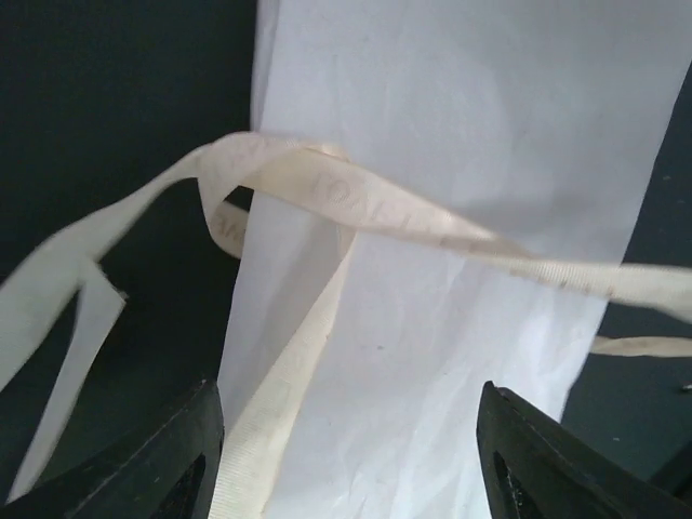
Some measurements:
distance from camera to the surface at (189, 116)	22.2cm.
the surface at (638, 426) camera range	30.2cm.
shallower of the surface at (15, 412) and the surface at (508, 440)	The surface at (508, 440).
line length the surface at (32, 205) to the surface at (29, 309)	4.7cm.
camera depth of the surface at (32, 205)	18.4cm.
Distance (the surface at (638, 426), the surface at (189, 116))	36.1cm.
lens-to-surface at (55, 67) distance	20.1cm.
camera depth of the surface at (29, 309)	17.2cm.
